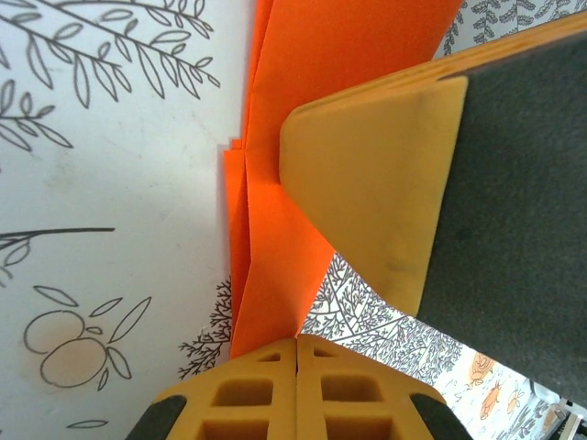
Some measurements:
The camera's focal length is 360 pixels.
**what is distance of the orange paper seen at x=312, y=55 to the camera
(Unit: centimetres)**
Looks like 7.5 cm.

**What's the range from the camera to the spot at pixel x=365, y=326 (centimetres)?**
It's about 11.3 cm away.

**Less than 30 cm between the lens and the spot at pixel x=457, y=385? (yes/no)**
Yes

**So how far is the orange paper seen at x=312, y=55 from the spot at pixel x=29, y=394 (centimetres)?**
Straight line: 8.2 cm.

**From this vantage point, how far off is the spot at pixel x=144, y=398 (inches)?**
The depth is 2.9 in.

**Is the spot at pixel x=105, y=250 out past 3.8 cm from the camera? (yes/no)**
Yes

